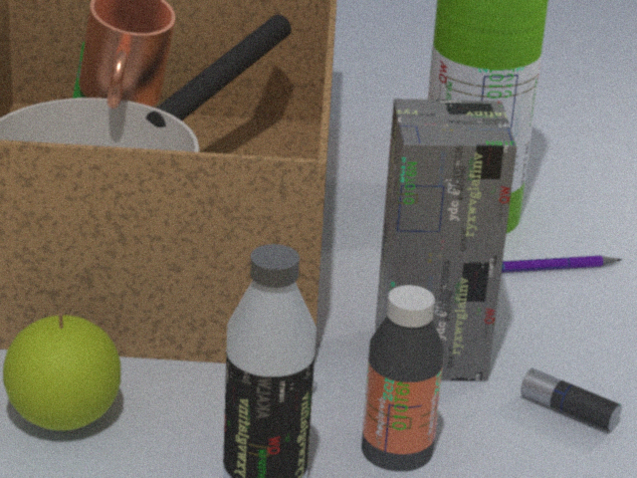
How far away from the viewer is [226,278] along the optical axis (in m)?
1.207

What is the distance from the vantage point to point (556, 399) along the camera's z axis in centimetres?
120.4

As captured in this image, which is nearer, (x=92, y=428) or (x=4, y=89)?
(x=92, y=428)

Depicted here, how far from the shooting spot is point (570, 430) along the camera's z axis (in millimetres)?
1195

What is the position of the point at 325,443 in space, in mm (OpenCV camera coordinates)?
(5, 140, 1168)

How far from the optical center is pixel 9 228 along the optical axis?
3.911ft

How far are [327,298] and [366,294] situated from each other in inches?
1.25

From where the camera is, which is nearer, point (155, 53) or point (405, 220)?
point (405, 220)

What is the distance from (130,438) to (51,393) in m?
0.071

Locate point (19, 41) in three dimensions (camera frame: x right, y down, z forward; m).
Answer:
(-0.272, -0.180, 1.551)

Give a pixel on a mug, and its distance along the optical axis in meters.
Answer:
(126, 54), 1.350 meters

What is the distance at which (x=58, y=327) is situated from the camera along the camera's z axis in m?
1.142

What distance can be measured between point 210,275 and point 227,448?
152 millimetres

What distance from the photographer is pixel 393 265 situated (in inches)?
46.69

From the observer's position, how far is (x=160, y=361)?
1.241 meters

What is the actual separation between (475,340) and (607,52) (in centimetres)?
63.1

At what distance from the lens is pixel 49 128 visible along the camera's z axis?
4.547 feet

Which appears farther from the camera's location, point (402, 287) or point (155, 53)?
point (155, 53)
